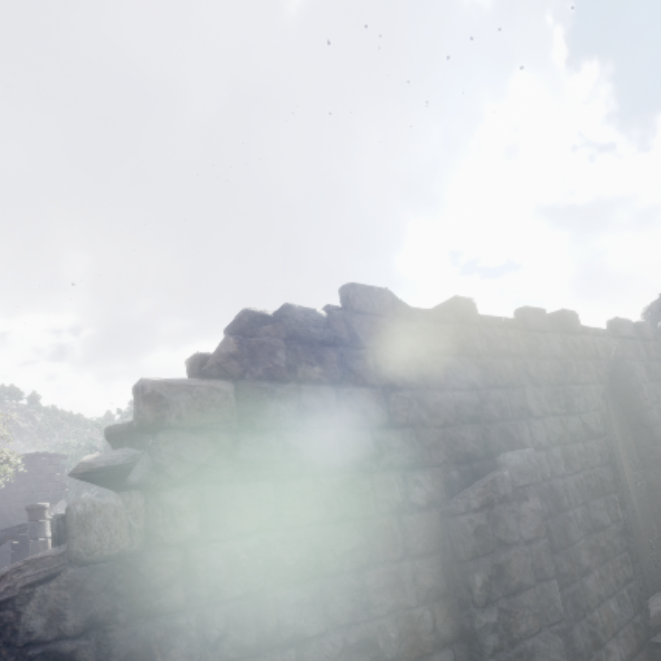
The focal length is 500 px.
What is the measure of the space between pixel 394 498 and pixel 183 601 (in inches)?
81.3

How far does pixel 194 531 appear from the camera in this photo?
3.48 m

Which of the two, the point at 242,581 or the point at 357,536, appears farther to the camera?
the point at 357,536

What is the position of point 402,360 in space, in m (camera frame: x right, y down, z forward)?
(0.79, 0.35, 5.29)

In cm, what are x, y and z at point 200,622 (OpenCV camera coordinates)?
(-88, 201, 327)

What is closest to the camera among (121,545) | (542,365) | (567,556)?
(121,545)

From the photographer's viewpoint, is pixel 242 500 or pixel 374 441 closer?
pixel 242 500

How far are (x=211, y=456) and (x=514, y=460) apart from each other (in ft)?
10.8

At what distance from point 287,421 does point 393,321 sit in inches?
71.5

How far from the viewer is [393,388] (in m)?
5.07

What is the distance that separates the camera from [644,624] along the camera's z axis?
630cm

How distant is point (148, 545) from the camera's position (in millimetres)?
3294

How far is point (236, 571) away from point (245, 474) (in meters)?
0.72

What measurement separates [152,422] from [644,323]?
9271 mm

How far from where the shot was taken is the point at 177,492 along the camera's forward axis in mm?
3529

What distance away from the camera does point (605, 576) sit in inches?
239

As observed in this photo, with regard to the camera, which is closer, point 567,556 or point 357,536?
point 357,536

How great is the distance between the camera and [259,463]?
13.0 feet

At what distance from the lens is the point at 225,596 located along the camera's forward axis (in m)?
3.42

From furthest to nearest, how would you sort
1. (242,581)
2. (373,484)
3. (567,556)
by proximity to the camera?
(567,556) → (373,484) → (242,581)

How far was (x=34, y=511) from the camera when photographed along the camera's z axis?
46.1ft

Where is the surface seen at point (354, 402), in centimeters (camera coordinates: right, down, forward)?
(24, 72, 472)

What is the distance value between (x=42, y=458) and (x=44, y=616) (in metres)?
27.1
